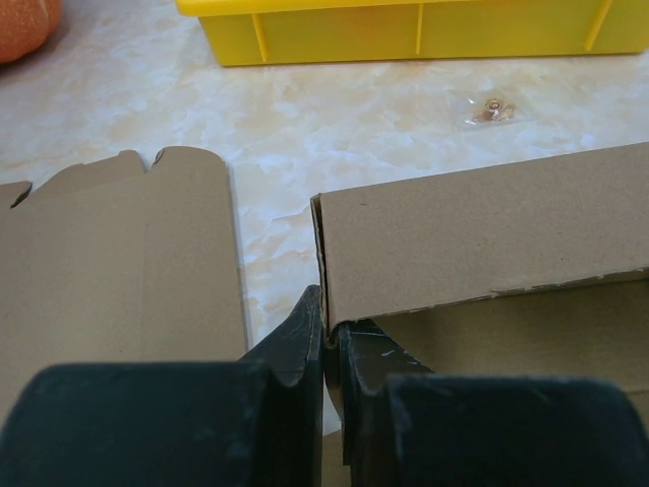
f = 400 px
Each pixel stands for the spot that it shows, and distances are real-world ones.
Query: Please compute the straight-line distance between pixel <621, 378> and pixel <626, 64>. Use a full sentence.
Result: Pixel <621, 378> and pixel <626, 64> are 25.0 cm apart.
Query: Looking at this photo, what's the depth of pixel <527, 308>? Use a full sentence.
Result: As far as I can tell, pixel <527, 308> is 18.4 cm from the camera.
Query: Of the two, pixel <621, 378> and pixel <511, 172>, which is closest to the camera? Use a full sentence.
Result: Of pixel <621, 378> and pixel <511, 172>, nearest the camera position is pixel <511, 172>.
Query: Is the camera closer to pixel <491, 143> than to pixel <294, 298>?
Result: no
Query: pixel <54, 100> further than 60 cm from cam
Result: no
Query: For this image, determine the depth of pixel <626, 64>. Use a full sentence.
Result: Pixel <626, 64> sits 29.2 cm from the camera.
